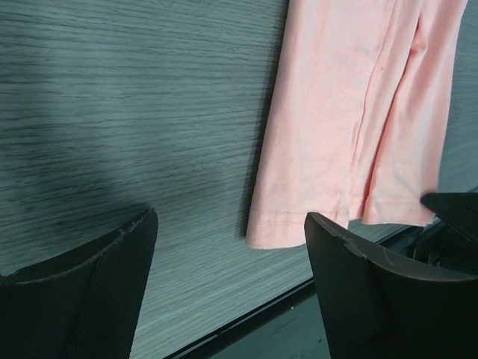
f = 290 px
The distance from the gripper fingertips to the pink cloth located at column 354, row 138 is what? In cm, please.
14.4 centimetres
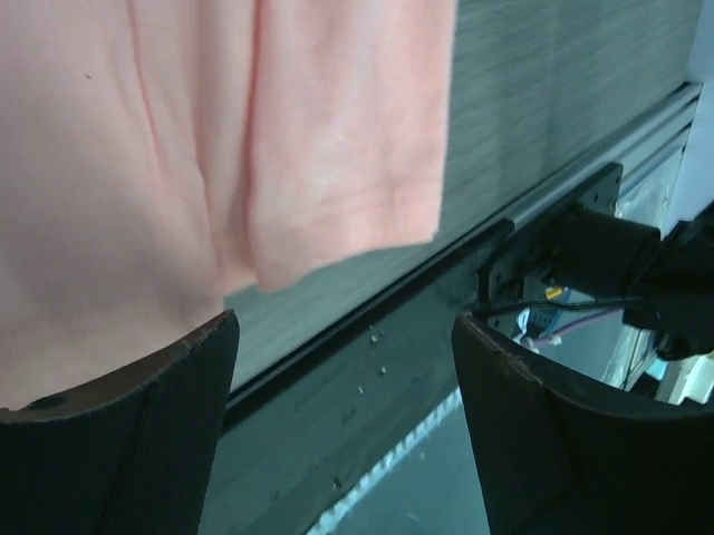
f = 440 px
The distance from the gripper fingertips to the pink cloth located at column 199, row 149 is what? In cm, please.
7.5 centimetres
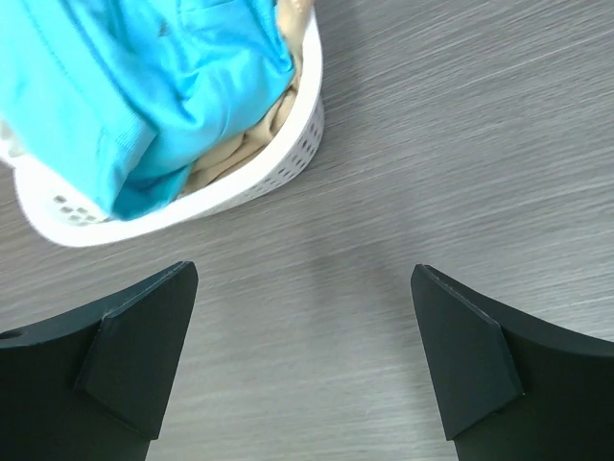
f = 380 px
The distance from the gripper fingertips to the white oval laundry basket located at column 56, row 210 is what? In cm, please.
21.8 centimetres
